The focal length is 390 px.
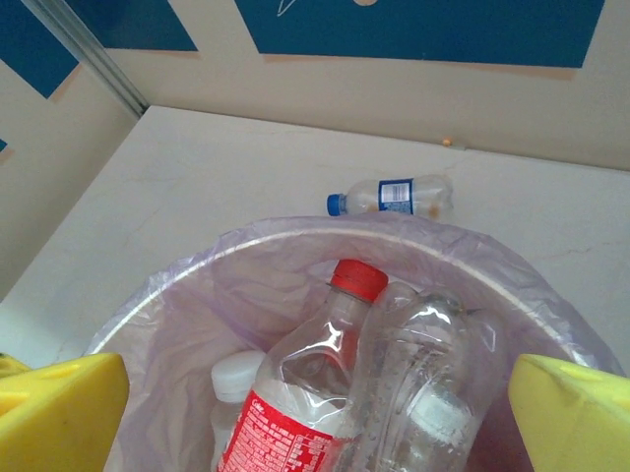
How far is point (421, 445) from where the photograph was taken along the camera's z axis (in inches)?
5.93

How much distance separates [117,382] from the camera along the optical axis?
0.09 meters

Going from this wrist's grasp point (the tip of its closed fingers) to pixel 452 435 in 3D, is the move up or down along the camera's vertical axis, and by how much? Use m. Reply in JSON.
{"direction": "down", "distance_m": 0.043}

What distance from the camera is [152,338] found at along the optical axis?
0.21 meters

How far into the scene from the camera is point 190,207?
0.65 meters

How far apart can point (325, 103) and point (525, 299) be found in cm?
52.7

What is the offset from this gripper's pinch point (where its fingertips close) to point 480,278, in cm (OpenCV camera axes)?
(6.8, -1.6, 6.4)

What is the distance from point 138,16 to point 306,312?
0.62 m

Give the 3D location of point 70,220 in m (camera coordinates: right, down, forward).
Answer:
(-0.461, -0.029, 0.729)

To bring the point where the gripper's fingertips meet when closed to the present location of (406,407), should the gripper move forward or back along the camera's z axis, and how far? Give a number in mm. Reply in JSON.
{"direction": "forward", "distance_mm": 64}

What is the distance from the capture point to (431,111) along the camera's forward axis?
53.6 centimetres

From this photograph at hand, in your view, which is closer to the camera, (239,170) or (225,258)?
(225,258)

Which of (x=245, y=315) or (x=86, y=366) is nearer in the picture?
(x=86, y=366)

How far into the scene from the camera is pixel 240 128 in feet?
2.33

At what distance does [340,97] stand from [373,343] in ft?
1.59

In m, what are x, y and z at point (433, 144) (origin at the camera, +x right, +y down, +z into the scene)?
(0.180, -0.137, 0.575)

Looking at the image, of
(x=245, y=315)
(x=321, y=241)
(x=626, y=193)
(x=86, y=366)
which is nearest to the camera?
(x=86, y=366)

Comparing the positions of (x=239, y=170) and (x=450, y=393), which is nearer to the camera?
(x=450, y=393)

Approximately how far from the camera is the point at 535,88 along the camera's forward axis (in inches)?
17.26

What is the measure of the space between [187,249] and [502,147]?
0.49 m

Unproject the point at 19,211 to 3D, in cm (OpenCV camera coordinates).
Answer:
(-55.2, -4.5, 71.9)

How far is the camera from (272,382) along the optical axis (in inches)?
7.69

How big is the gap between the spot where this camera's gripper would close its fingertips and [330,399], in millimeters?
104

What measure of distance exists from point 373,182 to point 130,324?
360 millimetres

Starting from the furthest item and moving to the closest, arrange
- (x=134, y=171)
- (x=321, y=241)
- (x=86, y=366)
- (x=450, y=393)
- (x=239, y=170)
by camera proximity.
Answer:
(x=134, y=171) > (x=239, y=170) > (x=321, y=241) > (x=450, y=393) > (x=86, y=366)

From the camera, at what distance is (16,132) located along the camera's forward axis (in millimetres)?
685

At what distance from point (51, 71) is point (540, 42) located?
79.1 centimetres
